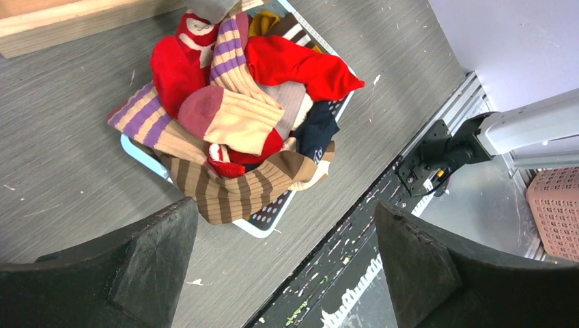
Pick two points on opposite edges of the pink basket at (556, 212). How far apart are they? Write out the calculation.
Real span ≈ 24.7 cm
Edges: (552, 169), (552, 255)
Apparent span = 255 − 169 = 86 px
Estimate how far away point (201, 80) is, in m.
0.36
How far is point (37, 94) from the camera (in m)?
0.34
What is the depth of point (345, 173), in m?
0.55
